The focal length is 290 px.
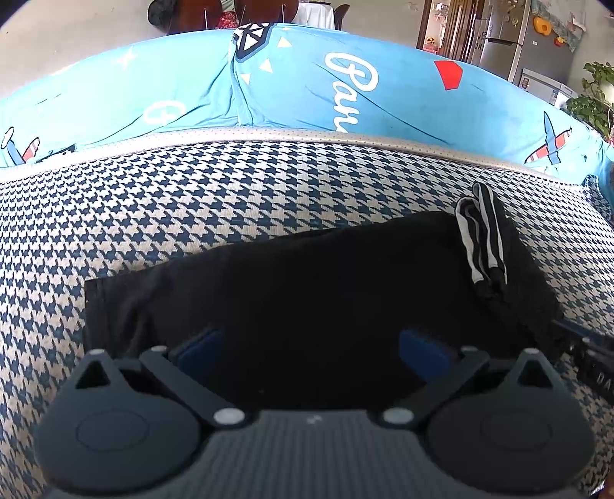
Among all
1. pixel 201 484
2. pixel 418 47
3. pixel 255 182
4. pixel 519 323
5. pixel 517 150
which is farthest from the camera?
pixel 418 47

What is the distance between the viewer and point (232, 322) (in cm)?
18.4

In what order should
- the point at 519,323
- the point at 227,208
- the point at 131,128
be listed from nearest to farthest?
the point at 519,323, the point at 227,208, the point at 131,128

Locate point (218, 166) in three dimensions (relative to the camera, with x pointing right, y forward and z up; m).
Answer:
(-0.116, 0.325, 0.122)

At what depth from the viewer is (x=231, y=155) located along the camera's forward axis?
0.344 metres

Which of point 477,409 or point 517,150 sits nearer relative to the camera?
point 477,409

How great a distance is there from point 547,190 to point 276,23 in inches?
23.03

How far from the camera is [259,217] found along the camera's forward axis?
0.270 m

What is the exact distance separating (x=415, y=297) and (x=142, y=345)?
0.200m

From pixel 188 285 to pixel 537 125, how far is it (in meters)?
0.687

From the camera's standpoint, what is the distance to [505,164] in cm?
43.3

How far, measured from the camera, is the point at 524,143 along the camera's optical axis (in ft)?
1.426

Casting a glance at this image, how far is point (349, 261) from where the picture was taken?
225 millimetres

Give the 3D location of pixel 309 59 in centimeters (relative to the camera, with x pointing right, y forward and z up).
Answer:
(-0.6, 34.6, 30.6)

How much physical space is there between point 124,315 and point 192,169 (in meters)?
0.213

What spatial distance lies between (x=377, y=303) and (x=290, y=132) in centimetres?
29.3

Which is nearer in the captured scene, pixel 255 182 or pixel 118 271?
pixel 118 271

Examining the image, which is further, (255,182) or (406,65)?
(406,65)

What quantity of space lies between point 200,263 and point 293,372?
0.355 ft

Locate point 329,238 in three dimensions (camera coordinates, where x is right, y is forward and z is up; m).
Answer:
(0.014, 0.235, 0.022)

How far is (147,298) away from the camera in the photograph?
183mm

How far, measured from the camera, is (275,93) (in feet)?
1.208

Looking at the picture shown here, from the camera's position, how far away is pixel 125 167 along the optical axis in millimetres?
319
